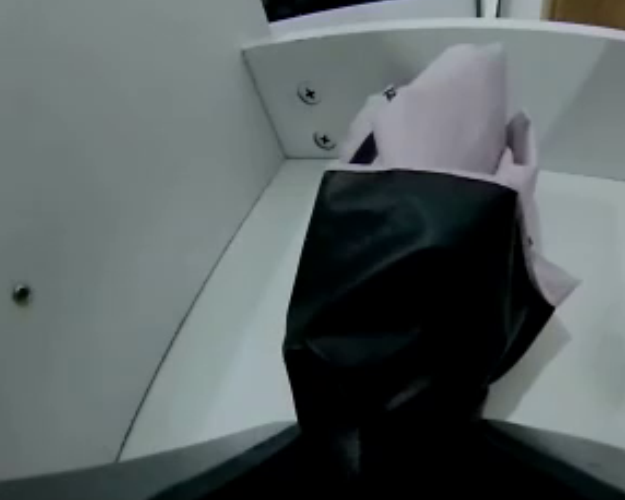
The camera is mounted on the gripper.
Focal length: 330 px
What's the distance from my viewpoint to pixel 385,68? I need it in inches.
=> I'd estimate 6.1 in.
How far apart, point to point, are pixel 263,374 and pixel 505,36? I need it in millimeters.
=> My estimate is 188 mm.
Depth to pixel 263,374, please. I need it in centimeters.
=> Approximately 13.6 cm.
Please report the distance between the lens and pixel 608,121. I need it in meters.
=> It's roughly 0.122 m from the lens.
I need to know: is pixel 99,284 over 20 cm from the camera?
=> No.
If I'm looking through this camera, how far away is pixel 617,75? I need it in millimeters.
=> Pixel 617,75 sits about 106 mm away.
